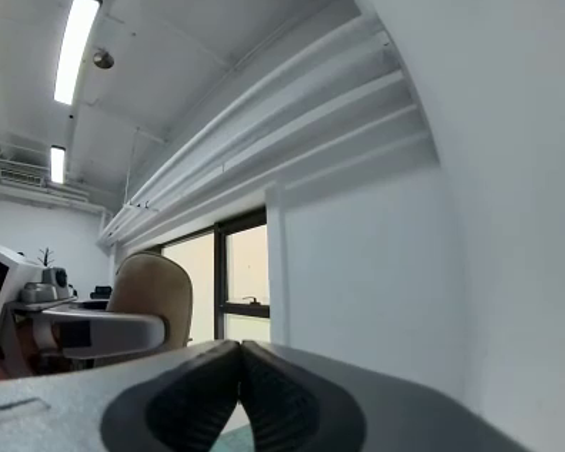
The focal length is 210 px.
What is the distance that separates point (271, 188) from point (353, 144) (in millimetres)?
605

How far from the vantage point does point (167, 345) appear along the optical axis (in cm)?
15.0

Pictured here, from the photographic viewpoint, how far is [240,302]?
1.936 meters

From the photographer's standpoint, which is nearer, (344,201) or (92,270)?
(344,201)

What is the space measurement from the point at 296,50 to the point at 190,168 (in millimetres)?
1297

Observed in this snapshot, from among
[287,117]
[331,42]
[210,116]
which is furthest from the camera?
[210,116]

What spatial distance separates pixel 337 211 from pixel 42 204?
5.600 m

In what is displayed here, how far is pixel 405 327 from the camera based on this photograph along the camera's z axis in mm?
880

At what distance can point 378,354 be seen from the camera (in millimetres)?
917

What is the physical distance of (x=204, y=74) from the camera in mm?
2014

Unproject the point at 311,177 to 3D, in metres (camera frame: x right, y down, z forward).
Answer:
(0.185, -0.300, 1.341)

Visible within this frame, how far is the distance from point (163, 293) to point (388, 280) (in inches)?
40.64

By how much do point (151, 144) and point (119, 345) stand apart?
12.169 ft

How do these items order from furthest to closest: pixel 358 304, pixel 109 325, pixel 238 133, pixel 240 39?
pixel 240 39, pixel 238 133, pixel 358 304, pixel 109 325

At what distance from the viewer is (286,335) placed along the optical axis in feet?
3.995

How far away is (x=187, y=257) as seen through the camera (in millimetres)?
2693

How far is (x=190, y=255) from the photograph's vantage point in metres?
2.638

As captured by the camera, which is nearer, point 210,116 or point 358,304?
point 358,304

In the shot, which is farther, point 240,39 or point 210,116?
point 210,116

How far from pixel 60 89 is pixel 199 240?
2.300 metres

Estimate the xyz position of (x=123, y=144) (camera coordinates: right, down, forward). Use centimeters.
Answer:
(-251.6, -136.8, 278.0)

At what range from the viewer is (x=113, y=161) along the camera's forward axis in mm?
3125

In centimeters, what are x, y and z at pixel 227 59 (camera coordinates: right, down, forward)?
(-49.8, -174.2, 187.0)
